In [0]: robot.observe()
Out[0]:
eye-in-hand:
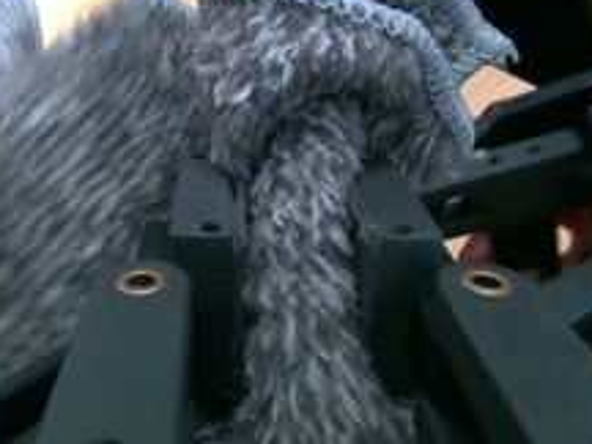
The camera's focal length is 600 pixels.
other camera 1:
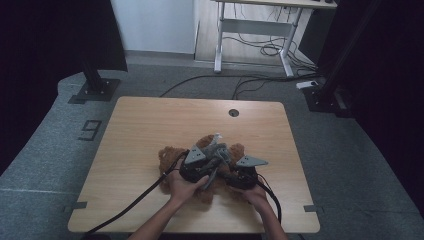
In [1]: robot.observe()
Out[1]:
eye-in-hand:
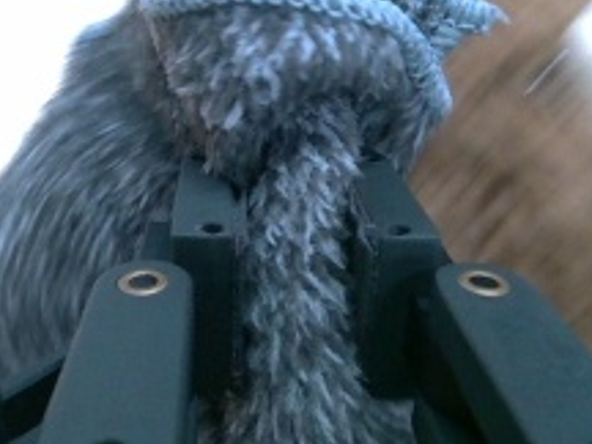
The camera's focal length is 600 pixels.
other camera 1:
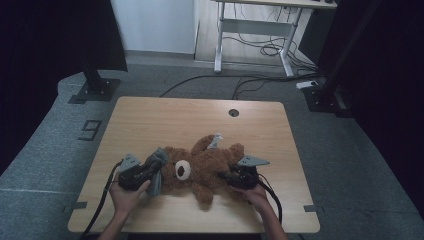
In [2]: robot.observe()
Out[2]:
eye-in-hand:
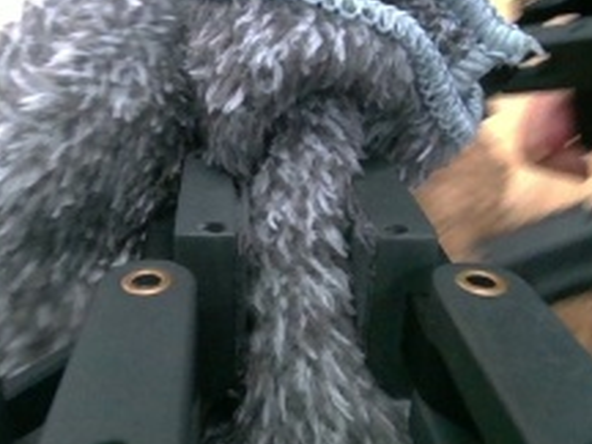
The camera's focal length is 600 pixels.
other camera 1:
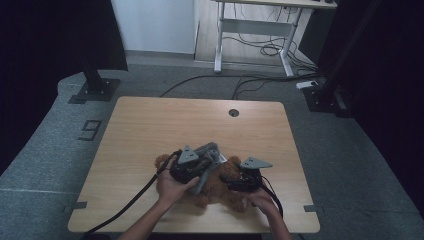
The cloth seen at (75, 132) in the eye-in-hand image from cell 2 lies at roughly 9.4 centimeters from the camera.
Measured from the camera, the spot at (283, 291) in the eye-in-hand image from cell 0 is 8.4 centimeters away.
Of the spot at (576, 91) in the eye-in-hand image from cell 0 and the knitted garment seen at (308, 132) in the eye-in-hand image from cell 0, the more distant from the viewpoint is the spot at (576, 91) in the eye-in-hand image from cell 0.
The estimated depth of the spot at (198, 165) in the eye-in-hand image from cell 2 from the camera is 10.1 centimeters.
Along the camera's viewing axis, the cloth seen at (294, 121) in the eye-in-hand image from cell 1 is 9.7 centimeters out.
